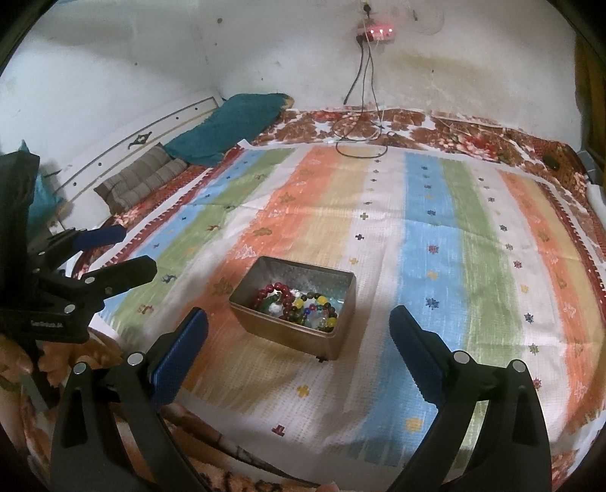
farther object (the spot at <499, 190> | the spot at <305, 420>) ... The spot at <499, 190>
farthest of the spot at <215, 327> and the spot at <445, 241> ... The spot at <445, 241>
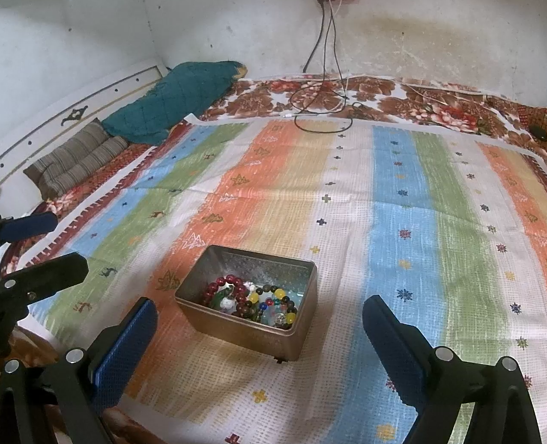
farther object (the spot at <273, 237> | the spot at <240, 328>) ... The spot at <273, 237>
farthest of the spot at <278, 318> and the spot at <70, 146> ... The spot at <70, 146>
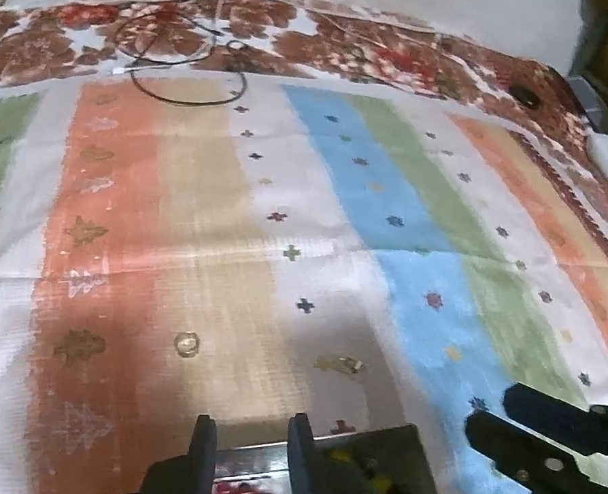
farther object (the spot at <42, 345> | the spot at <551, 434>) ... The spot at <42, 345>
farthest of the spot at <594, 395> and the spot at <268, 148> ... The spot at <268, 148>
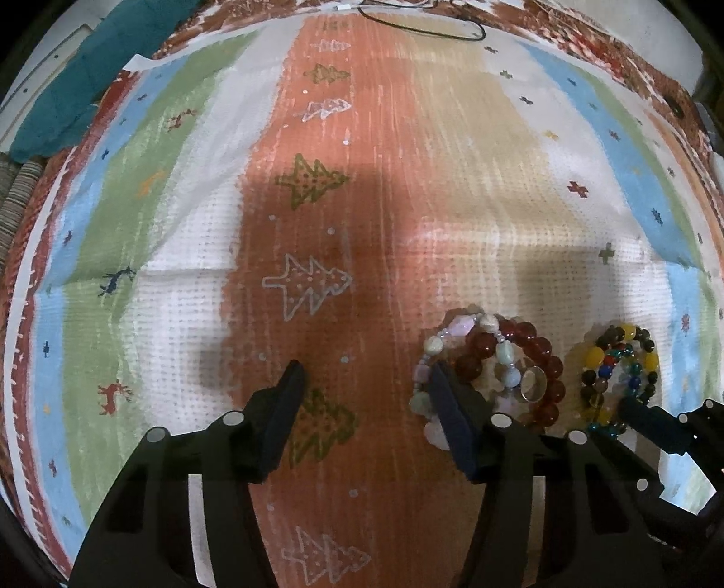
farthest of the spot at <207, 273> and the spot at <229, 172> ... The spot at <229, 172>
